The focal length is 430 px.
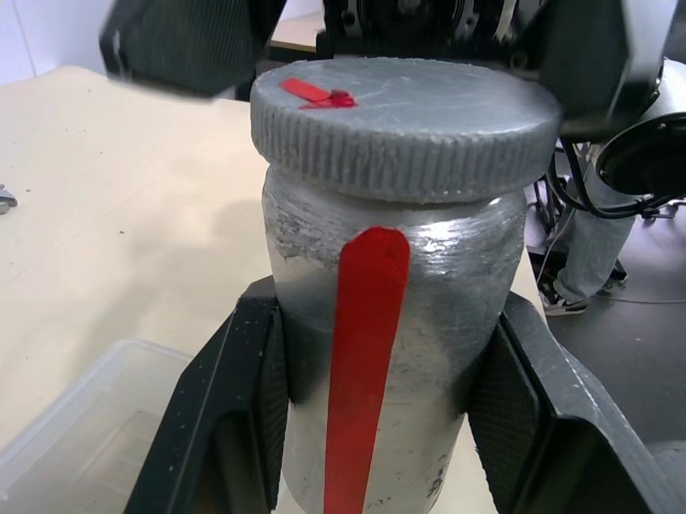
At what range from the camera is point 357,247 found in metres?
0.058

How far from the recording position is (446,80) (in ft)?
0.232

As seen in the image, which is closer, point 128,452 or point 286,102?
point 286,102

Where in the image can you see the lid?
(407, 123)

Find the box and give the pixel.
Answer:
(79,429)

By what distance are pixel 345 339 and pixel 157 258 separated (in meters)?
0.307

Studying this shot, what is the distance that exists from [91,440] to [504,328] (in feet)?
0.725

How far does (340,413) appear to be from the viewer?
7.2 centimetres

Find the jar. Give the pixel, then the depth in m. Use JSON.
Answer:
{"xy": [386, 354], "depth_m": 0.065}

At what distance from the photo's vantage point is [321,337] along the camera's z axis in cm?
6.7

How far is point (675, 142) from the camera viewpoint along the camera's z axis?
0.253 m

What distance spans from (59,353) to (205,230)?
15.3 cm

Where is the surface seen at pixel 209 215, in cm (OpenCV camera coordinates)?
(-12.2, -3.9, 38.8)

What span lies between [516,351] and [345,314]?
28mm

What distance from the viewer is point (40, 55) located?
0.651 metres

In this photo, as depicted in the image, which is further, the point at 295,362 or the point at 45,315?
the point at 45,315

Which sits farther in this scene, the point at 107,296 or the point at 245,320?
the point at 107,296

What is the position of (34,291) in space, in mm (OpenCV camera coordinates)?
(-215, 23, 292)

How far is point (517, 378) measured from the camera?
0.211 feet

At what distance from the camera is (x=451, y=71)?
3.02 inches
